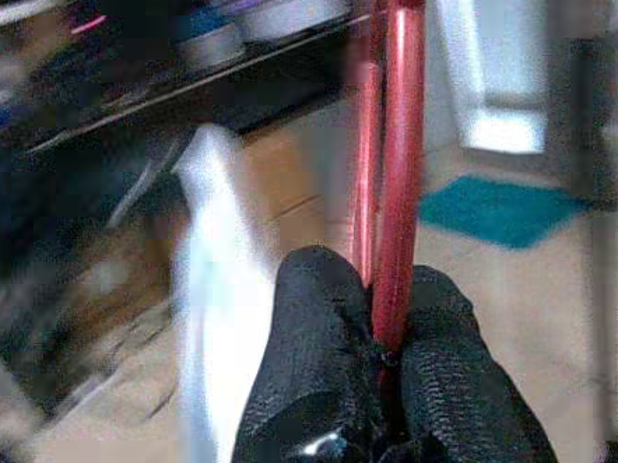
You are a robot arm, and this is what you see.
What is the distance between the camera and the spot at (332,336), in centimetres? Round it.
Around 7cm.
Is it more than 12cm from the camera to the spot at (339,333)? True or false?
False.
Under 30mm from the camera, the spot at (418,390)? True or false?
False.
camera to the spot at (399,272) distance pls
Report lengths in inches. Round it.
The depth is 3in.
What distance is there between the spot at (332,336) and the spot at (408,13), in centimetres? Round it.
Approximately 4cm.
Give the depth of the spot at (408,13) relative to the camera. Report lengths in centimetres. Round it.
Estimated at 7cm.
